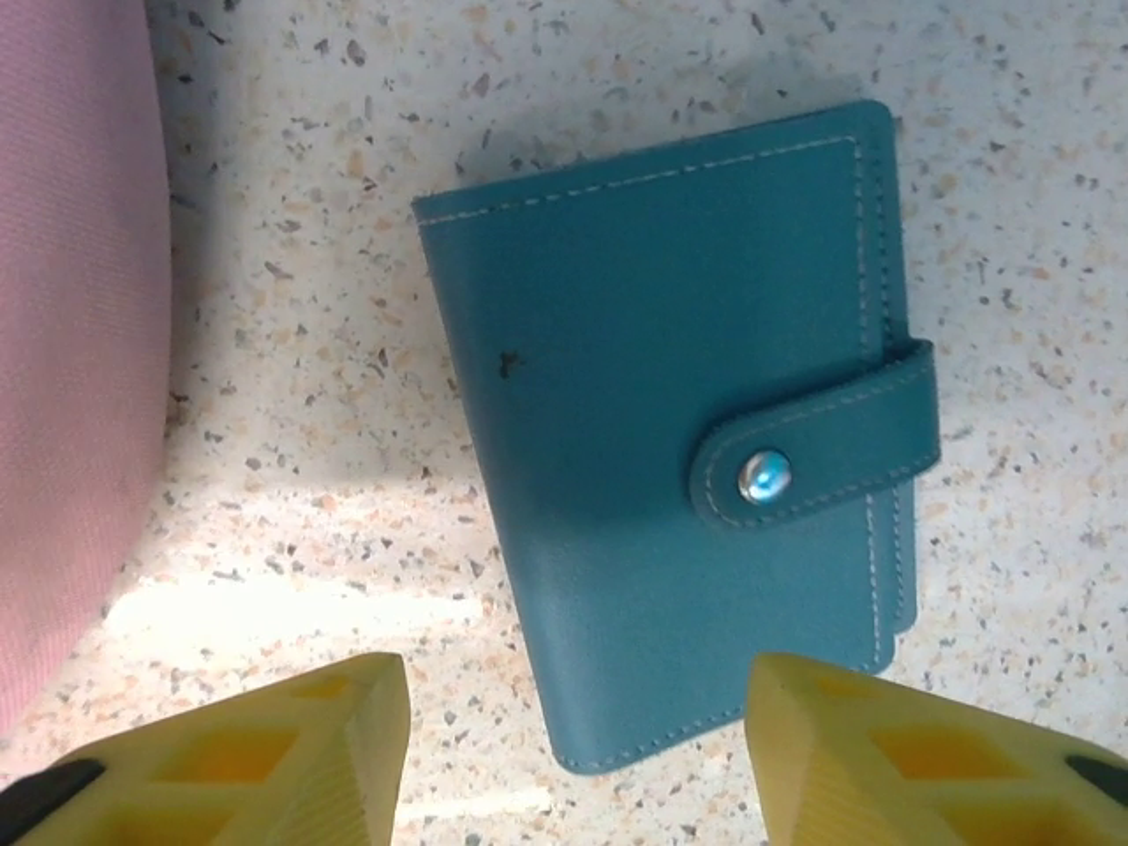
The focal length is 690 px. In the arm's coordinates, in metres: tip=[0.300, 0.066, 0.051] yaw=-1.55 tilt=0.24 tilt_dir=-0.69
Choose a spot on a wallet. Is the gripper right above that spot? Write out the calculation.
Wallet: at (679, 423)
Spot straight below the gripper: (552, 596)
Gap right in the image ~ 0.021 m
Gap up in the image ~ 0.030 m
Image right, in the arm's axes = (cos(yaw), sin(yaw)) = (cos(-1.55), sin(-1.55)) = (0.021, -1.000)
Image up, in the arm's axes = (-sin(yaw), cos(yaw)) = (1.000, 0.021)
Move = gap right * image right + gap up * image up = 0.021 * (0.021, -1.000) + 0.030 * (1.000, 0.021) = (0.030, -0.020) m
Target = tip + move = (0.300, 0.066) + (0.030, -0.020) = (0.330, 0.046) m
Distance to move = sqrt(0.030**2 + (-0.020)**2) = 0.036 m
Lined up (within 0.02 m)? 0.036 >= 0.02, so no
